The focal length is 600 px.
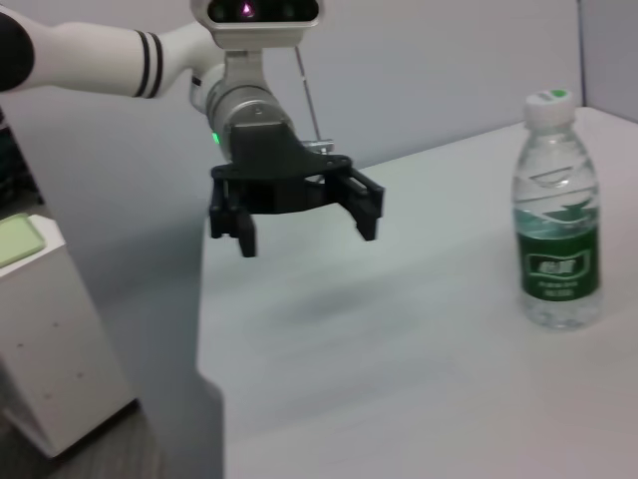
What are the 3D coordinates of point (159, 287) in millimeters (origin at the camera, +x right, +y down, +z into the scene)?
(-255, 72, 932)

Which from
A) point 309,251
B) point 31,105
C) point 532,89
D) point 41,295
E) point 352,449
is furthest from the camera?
point 41,295

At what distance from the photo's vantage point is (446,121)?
0.91 metres

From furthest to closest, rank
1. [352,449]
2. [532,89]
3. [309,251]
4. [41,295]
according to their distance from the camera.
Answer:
[41,295]
[532,89]
[309,251]
[352,449]

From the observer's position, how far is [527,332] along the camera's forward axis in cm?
47.5

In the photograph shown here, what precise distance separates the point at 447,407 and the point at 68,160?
639 mm

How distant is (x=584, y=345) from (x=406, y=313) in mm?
148

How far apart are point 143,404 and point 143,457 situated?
0.60 meters

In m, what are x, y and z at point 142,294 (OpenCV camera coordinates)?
(-0.282, 0.083, 0.931)

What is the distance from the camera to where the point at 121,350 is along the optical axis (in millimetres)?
966

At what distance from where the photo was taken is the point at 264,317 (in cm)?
58.5

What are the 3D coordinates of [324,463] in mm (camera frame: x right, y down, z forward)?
(-1, 147, 402)

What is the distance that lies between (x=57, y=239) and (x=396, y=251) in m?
1.22

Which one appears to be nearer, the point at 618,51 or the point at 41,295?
the point at 618,51

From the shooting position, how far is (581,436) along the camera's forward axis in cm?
37.4

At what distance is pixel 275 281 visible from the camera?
646 mm

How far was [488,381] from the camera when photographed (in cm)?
43.6

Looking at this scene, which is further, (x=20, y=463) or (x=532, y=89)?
(x=20, y=463)

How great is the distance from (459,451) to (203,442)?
78.0cm

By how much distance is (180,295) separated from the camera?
3.094 ft

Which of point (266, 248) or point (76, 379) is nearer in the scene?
point (266, 248)

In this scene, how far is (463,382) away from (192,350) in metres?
0.63

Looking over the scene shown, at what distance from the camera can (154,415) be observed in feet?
3.38
